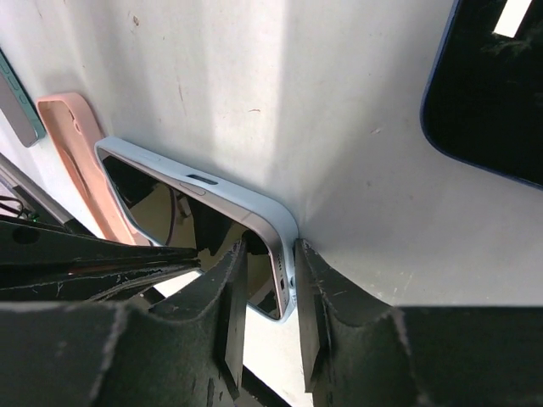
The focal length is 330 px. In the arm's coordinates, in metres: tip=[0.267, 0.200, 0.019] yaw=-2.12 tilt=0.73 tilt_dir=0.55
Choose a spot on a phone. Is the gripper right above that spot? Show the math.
Phone: pixel (180, 205)
Where the gripper would land: (272, 243)
Error right in the picture ≈ -0.062 m
Error up in the picture ≈ -0.003 m
Picture right, in the arm's axes = (cos(yaw), sin(yaw)) = (cos(-2.12), sin(-2.12)) = (-0.522, -0.853)
Picture up, in the arm's axes = (-sin(yaw), cos(yaw)) = (0.853, -0.522)
Move = error right * picture right + error up * picture up = -0.062 * (-0.522, -0.853) + (-0.003) * (0.853, -0.522) = (0.030, 0.054) m
New position = tip + move = (0.267, 0.200) + (0.030, 0.054) = (0.297, 0.254) m
Length of the move = sqrt(0.030^2 + 0.054^2) = 0.062 m
Lined up (within 0.02 m)? 0.062 >= 0.02, so no
